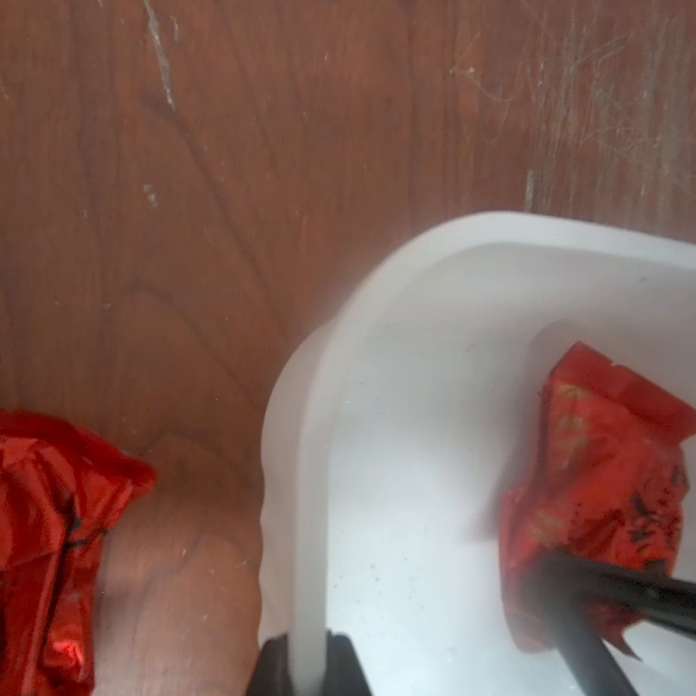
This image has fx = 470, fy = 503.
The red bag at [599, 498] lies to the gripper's right.
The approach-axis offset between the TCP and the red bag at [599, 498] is 0.061 metres.
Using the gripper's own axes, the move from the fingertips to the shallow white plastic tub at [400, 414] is 0.031 metres to the right, 0.008 metres up and 0.077 metres forward.
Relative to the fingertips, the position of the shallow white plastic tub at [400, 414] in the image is higher.
